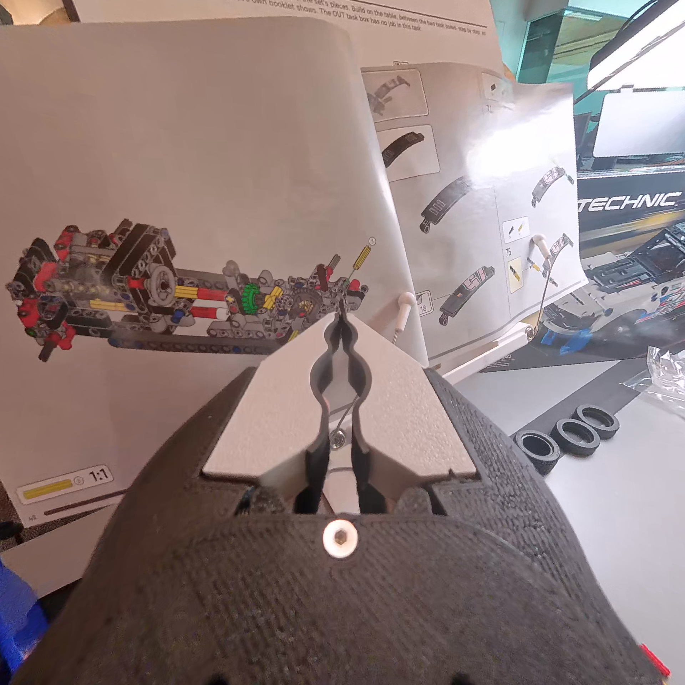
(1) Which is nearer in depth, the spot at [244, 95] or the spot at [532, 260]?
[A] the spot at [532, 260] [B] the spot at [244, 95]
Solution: B
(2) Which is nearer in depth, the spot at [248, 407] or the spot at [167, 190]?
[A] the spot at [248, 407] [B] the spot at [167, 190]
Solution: A
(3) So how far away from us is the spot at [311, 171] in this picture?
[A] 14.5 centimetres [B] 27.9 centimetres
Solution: A
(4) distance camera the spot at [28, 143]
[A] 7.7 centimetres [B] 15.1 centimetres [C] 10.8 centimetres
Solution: C
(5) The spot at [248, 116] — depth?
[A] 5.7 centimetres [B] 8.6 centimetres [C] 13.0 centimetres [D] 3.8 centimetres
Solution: C
